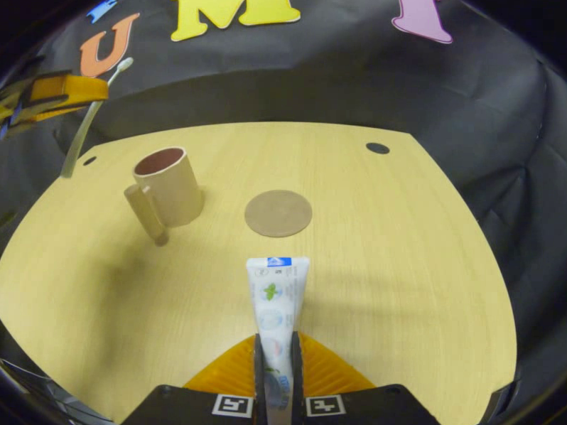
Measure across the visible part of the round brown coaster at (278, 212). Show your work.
Physical size ≈ 8.9 cm
Edges: (244, 213), (312, 213)
Apparent size = 312 − 244 = 68 px
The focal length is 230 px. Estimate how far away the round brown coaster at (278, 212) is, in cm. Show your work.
Distance = focal length × physical size / apparent size = 230 × 8.9 / 68 = 30.1 cm
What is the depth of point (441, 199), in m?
0.325
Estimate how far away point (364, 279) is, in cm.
23.2
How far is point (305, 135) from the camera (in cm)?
47.1
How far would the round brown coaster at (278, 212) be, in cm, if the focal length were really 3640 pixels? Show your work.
Distance = focal length × physical size / apparent size = 3640 × 8.9 / 68 = 476.4 cm
